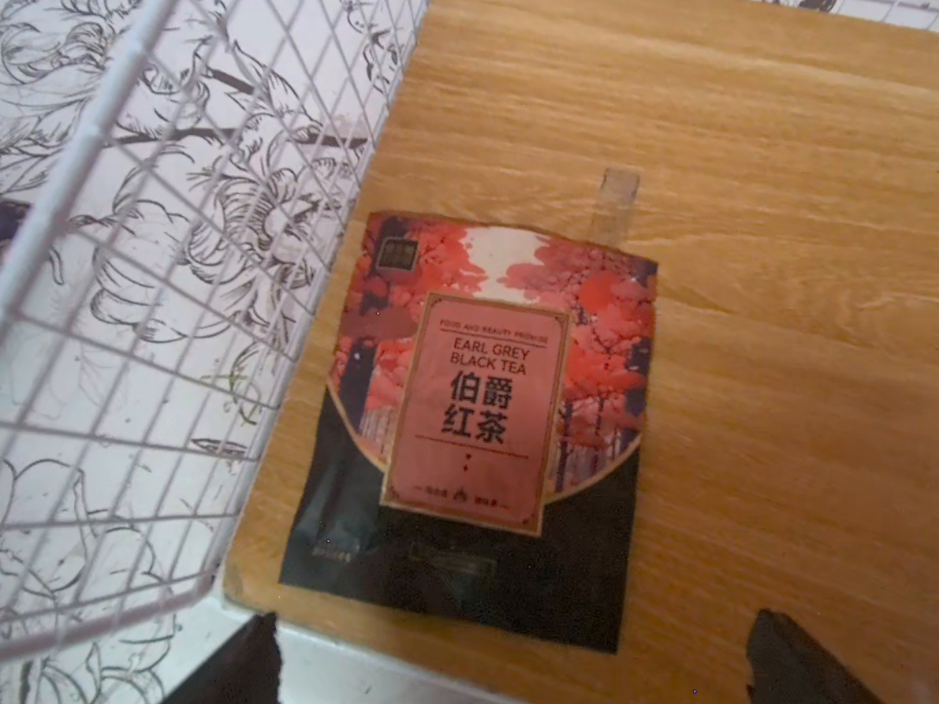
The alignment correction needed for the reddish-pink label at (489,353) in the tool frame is 1 cm to the left and 3 cm up.
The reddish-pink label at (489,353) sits 6 cm from the gripper's fingertips.
